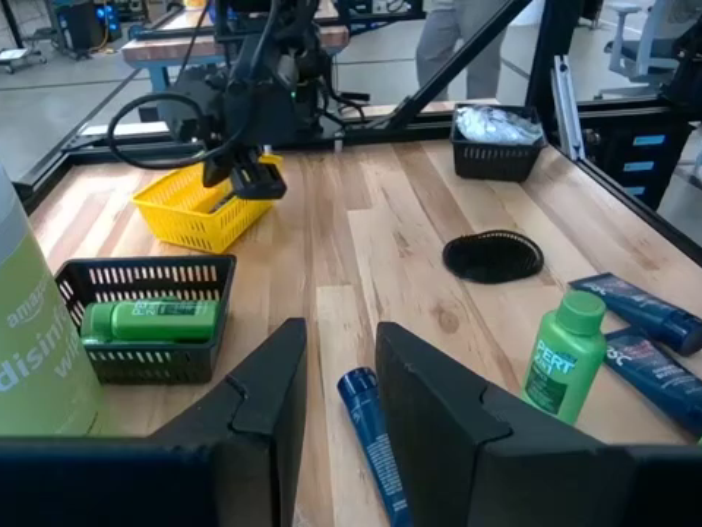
**After flipping this image so left swaps with right, is the round green cap seen at (581, 312) on the right or left?
(a) left (b) right**
(a)

**If you walked around to the far side and faced the camera, would the green bottle seen at (568, 356) be on your left or right relative to the dark navy tube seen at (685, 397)?
(a) left (b) right**
(b)

**Counting sideways only, which of the dark navy tube or the green bottle seen at (568, 356) sits farther from the right side of the frame?
(a) the dark navy tube (b) the green bottle**
(b)

**After spinning the image half a turn, is the round green cap seen at (581, 312) on the right-hand side?
(a) yes (b) no**
(b)

